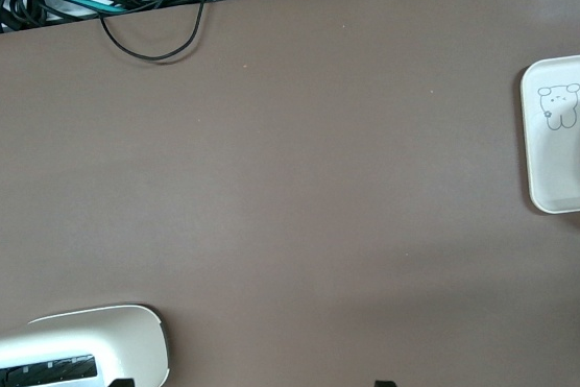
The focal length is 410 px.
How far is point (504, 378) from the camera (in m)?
0.605
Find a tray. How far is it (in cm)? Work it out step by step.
Position in the image: (564, 90)
Endpoints: (565, 57), (565, 212)
Size in pixels = 212 - 57 = 155 px
Actual size ≈ 22.1 cm
Depth = focal length · actual size / size in pixels = 410 · 22.1 / 155 = 58.5 cm
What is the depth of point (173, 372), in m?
0.619
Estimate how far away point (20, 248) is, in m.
0.617
